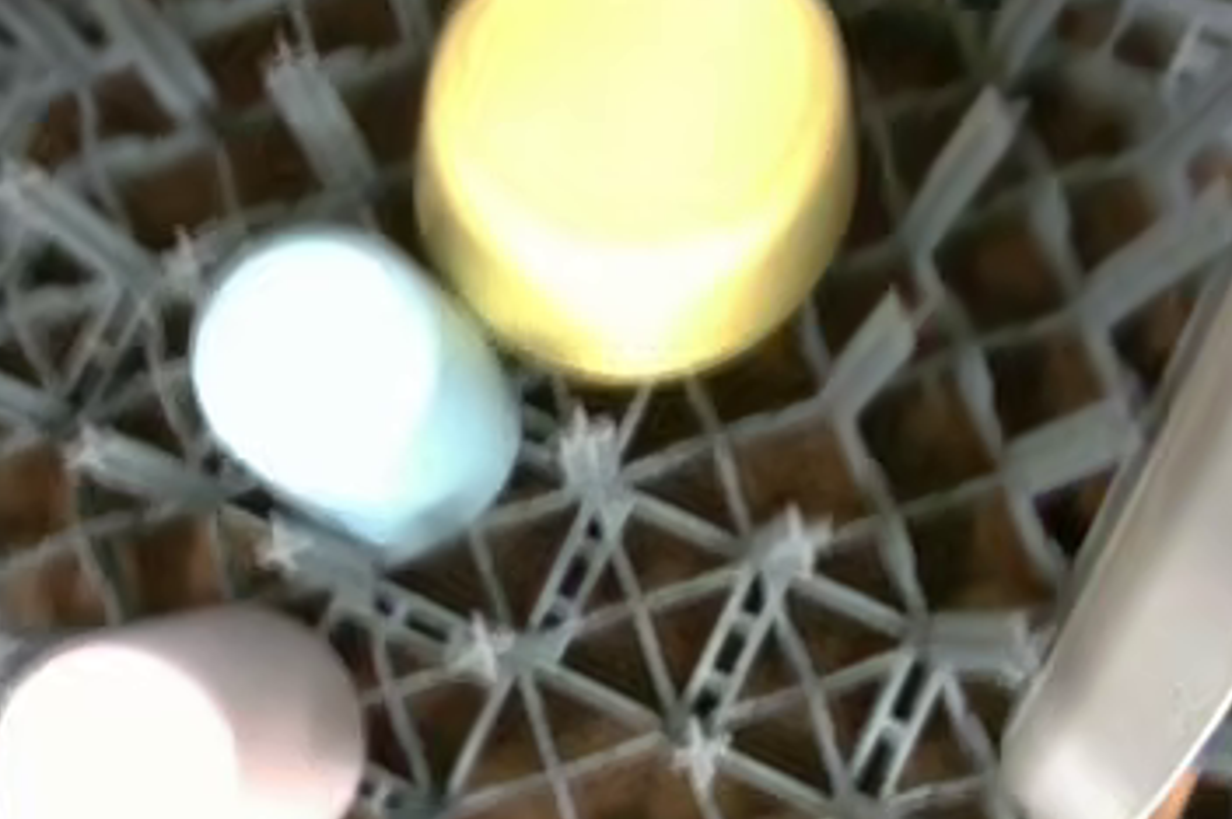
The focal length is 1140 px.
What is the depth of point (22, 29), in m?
0.370
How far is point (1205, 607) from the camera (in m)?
0.180
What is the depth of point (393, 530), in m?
0.308
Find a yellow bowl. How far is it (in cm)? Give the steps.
Location: (642, 127)
Edge pixels: (421, 141), (852, 141)
Span in pixels = 852 - 421 = 431 px
Actual span ≈ 10.2 cm
Distance = focal length · actual span / span in pixels = 1140 · 10.2 / 431 = 27.0 cm
